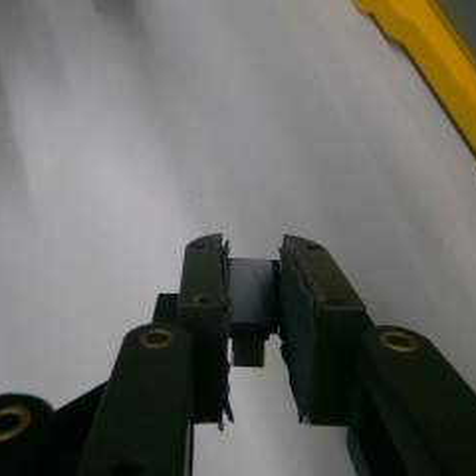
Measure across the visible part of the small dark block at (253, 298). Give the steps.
Actual size ≈ 2.4 cm
Edges: (253, 258), (253, 365)
Size in the image = 365 - 258 = 107 px
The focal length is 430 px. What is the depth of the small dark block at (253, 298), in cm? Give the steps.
Depth = focal length * actual size / size in the image = 430 * 2.4 / 107 = 9.6 cm
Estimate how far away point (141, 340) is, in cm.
6.9
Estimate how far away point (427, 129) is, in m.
0.200
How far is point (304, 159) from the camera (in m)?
0.201
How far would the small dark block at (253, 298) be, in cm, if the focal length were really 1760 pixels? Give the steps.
Depth = focal length * actual size / size in the image = 1760 * 2.4 / 107 = 39.5 cm
